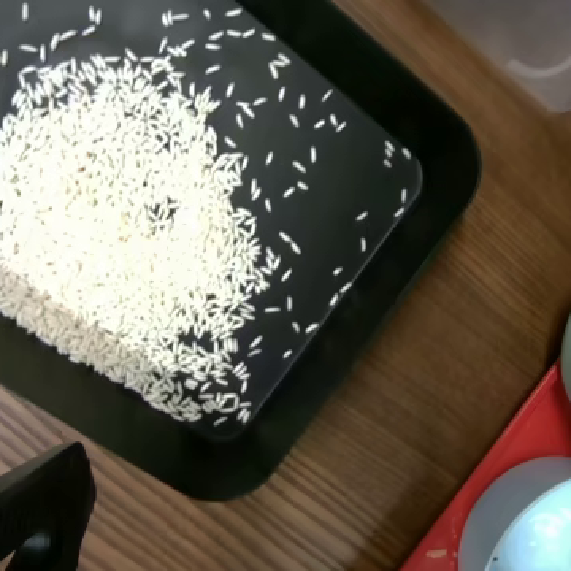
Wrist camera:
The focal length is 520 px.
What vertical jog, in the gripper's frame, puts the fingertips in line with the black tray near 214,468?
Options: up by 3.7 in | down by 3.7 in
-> down by 3.7 in
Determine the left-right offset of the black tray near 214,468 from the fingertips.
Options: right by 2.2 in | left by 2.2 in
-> left by 2.2 in
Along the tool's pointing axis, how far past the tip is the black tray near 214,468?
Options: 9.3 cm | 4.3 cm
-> 9.3 cm
